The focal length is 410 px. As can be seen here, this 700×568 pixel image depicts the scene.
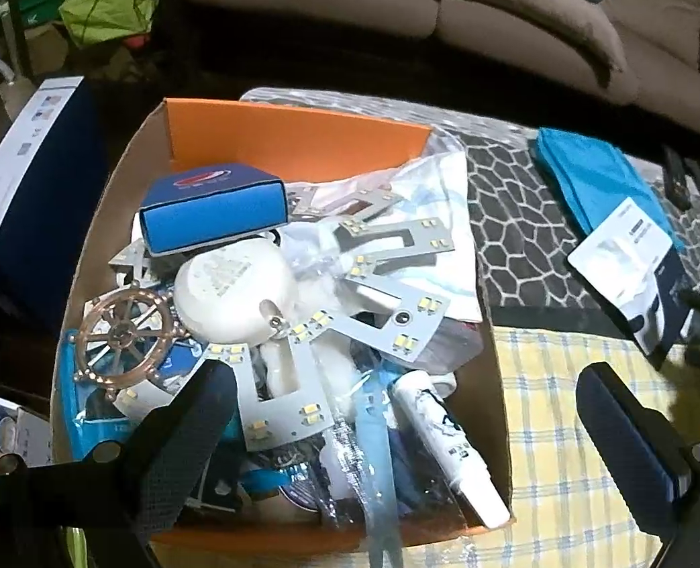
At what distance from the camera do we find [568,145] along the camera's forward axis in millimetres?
461

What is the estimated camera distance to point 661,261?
38.7cm

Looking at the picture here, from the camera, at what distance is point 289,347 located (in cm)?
18.6

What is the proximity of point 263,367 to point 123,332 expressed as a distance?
80 mm

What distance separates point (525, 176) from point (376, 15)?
22.61 inches

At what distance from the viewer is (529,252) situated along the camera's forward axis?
395 mm

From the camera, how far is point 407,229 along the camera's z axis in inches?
9.72

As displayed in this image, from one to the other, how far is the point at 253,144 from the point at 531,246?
0.290 meters

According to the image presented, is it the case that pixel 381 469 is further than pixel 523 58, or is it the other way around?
pixel 523 58

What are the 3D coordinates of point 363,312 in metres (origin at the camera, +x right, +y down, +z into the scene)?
(0.006, 0.014, 0.205)

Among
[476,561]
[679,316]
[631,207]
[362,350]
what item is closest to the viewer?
[362,350]

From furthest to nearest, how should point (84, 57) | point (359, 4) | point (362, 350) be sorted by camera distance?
point (84, 57) → point (359, 4) → point (362, 350)

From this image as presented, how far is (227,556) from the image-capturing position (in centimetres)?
22.1

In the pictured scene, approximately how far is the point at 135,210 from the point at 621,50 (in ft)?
3.466

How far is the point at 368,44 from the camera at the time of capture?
0.866m

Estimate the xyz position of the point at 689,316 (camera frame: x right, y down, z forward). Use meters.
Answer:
(0.414, 0.052, 0.386)

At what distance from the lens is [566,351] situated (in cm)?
33.9

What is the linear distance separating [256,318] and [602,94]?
1.096 m

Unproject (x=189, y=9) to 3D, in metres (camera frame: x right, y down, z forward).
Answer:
(-0.415, -0.642, 0.790)

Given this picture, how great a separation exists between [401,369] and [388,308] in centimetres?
6.7

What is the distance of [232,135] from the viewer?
0.316 m

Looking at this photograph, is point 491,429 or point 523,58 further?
point 523,58

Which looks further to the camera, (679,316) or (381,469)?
(679,316)
